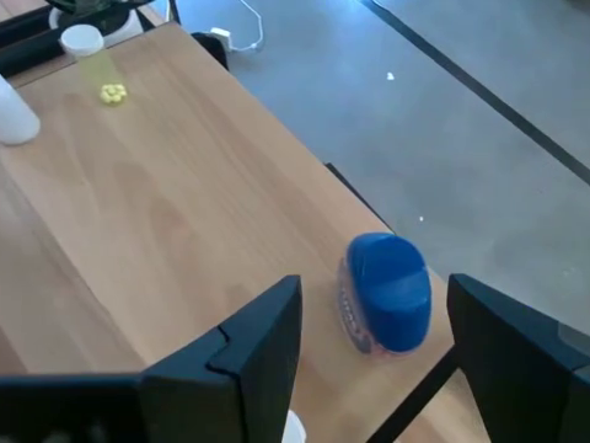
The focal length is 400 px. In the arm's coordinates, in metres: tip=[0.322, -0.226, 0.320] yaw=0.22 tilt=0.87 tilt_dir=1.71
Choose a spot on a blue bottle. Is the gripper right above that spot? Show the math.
Blue bottle: at (385, 293)
Going straight down, the gripper lands at: (333, 379)
Gap right in the image ≈ 0.020 m
Gap up in the image ≈ 0.030 m
Image right, in the arm's axes = (cos(yaw), sin(yaw)) = (cos(0.22), sin(0.22)) = (0.976, 0.218)
Image up, in the arm's axes = (-sin(yaw), cos(yaw)) = (-0.218, 0.976)
Move = gap right · image right + gap up · image up = 0.020 · (0.976, 0.218) + 0.030 · (-0.218, 0.976) = (0.013, 0.034) m
Target = tip + move = (0.322, -0.226) + (0.013, 0.034) = (0.335, -0.192) m
Distance to move = √(0.013² + 0.034²) = 0.036 m
Lined up (within 0.02 m)? 0.036 ≥ 0.02, so no
